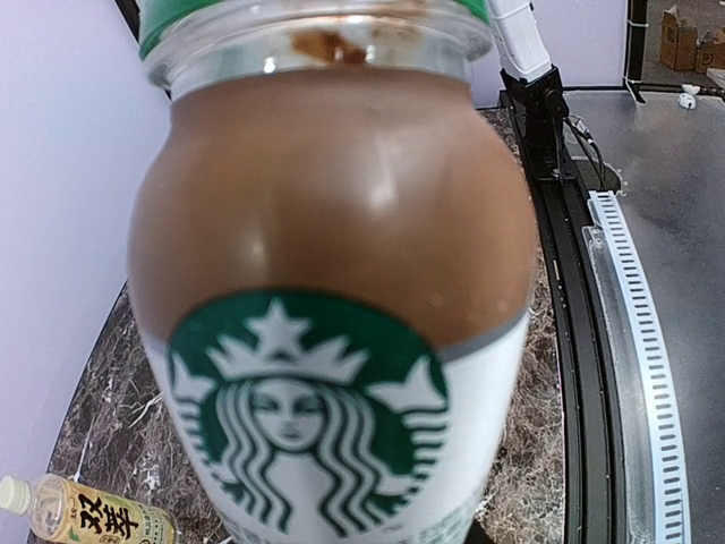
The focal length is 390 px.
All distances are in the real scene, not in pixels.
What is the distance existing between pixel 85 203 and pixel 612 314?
2.730 ft

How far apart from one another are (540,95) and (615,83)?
0.369m

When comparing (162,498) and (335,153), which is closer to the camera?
(335,153)

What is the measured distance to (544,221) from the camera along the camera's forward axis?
0.473 m

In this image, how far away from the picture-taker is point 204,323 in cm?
5.1

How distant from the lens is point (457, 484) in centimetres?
6.1

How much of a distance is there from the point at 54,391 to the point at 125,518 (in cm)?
36.2

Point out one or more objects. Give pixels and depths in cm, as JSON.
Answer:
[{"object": "yellow-labelled bottle", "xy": [88, 517], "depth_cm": 23.5}]

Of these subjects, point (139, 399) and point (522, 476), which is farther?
point (139, 399)

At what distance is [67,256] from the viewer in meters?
0.552

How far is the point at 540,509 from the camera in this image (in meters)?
0.275

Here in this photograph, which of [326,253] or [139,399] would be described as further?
[139,399]

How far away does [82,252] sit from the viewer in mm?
584

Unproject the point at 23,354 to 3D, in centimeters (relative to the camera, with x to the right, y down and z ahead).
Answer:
(-52.3, 12.8, 45.2)

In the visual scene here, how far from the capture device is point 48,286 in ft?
1.677

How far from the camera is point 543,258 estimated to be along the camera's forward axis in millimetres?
440

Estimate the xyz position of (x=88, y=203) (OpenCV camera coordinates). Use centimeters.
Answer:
(-49.0, -13.0, 59.9)

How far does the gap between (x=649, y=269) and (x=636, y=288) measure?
39mm
